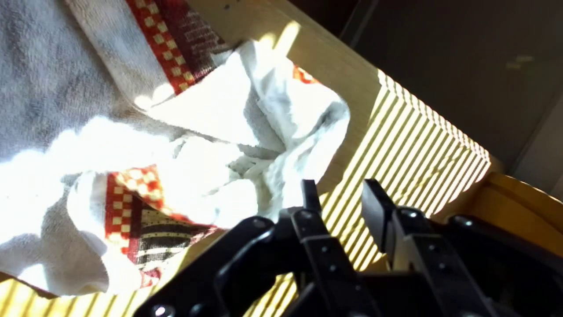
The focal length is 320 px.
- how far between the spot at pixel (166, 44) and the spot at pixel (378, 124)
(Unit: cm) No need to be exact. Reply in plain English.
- About 24 cm apart.
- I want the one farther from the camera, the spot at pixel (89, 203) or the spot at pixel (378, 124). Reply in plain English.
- The spot at pixel (378, 124) is further.
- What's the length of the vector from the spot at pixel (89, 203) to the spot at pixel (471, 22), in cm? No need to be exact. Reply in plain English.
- Around 78 cm.
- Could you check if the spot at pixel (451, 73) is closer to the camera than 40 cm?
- No.
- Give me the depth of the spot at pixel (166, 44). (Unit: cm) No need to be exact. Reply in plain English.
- 25 cm, roughly.
